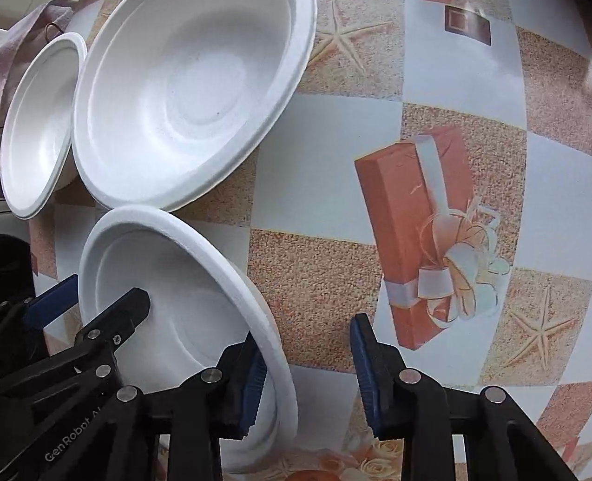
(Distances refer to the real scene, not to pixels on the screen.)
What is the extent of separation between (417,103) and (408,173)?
0.03 meters

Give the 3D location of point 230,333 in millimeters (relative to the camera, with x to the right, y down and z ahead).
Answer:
(-32, 45, 133)

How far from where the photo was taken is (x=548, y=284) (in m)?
0.09

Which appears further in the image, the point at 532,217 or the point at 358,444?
the point at 358,444

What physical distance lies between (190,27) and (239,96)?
0.06 meters

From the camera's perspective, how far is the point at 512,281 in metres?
0.10

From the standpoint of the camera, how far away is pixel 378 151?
109 mm

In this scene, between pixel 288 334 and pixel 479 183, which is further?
pixel 288 334

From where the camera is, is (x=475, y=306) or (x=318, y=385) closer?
(x=475, y=306)

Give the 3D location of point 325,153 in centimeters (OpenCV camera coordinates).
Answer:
(1.2, -3.6, 11.5)

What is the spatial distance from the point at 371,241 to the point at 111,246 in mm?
116

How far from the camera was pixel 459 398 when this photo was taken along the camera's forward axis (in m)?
0.07

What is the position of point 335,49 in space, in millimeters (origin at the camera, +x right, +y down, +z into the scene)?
(17, -86, 108)

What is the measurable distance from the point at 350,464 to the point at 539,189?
17.7 centimetres

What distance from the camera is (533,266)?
0.314 ft

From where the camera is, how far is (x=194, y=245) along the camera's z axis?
0.08m

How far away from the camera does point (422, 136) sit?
0.10 metres

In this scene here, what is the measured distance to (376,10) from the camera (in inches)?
3.94

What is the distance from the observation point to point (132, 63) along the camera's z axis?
0.12 metres

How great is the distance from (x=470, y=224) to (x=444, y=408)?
76 mm

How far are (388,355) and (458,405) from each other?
0.096 ft
